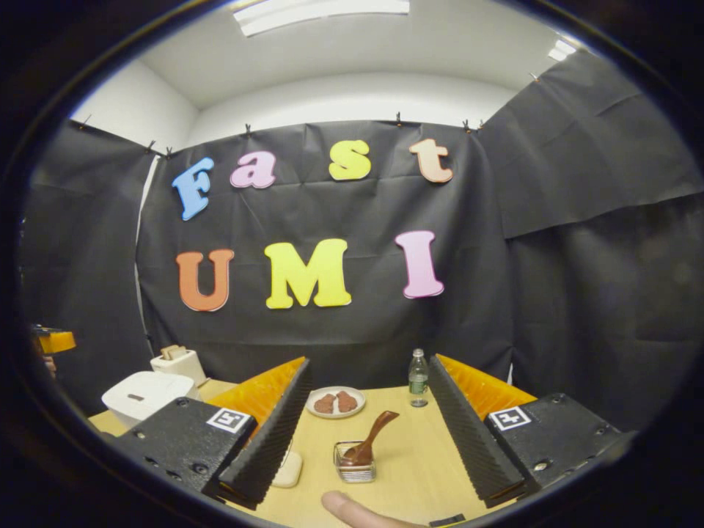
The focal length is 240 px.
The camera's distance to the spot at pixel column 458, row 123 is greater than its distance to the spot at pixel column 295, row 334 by 17 centimeters.
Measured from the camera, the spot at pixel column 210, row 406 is 7 centimeters away.
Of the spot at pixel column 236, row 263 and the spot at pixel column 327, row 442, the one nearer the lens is the spot at pixel column 327, row 442.
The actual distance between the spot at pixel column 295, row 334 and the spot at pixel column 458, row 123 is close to 156 centimeters.
